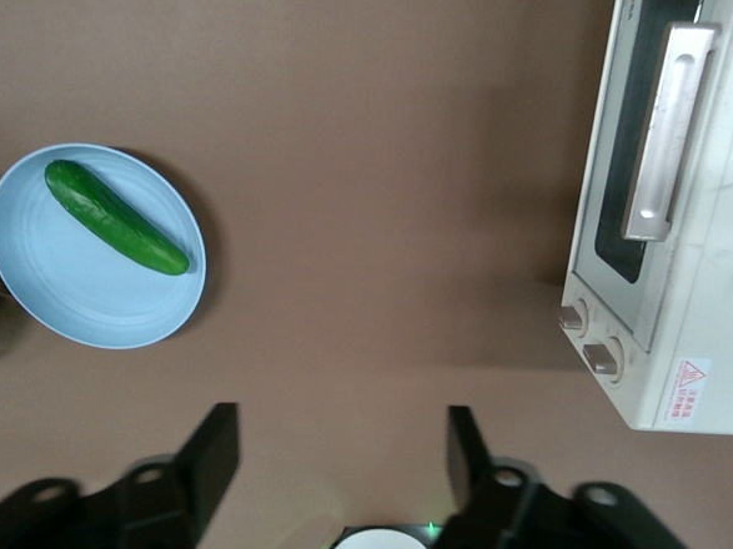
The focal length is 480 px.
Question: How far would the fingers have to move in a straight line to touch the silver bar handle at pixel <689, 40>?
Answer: 291 mm

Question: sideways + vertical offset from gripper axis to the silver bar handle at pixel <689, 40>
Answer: right: 192 mm; up: 160 mm

